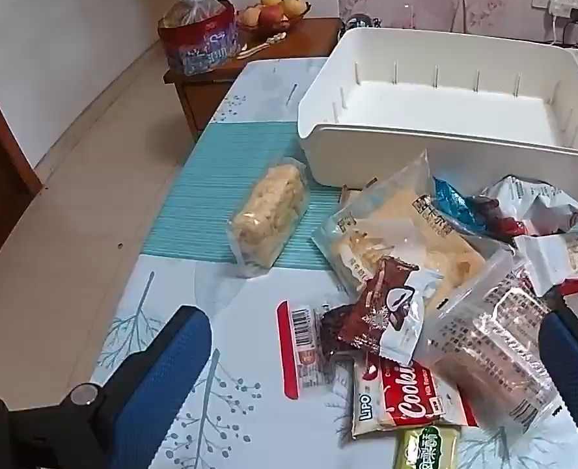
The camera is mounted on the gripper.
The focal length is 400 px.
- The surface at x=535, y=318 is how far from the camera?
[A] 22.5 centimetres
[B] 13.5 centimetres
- [A] 22.5 centimetres
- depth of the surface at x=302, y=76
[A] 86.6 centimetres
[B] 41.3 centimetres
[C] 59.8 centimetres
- [C] 59.8 centimetres
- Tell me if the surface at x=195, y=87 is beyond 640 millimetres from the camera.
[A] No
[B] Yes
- [B] Yes
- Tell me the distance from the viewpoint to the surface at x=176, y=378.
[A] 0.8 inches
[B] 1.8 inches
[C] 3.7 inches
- [C] 3.7 inches
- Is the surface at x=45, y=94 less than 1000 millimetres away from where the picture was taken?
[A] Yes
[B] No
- [B] No
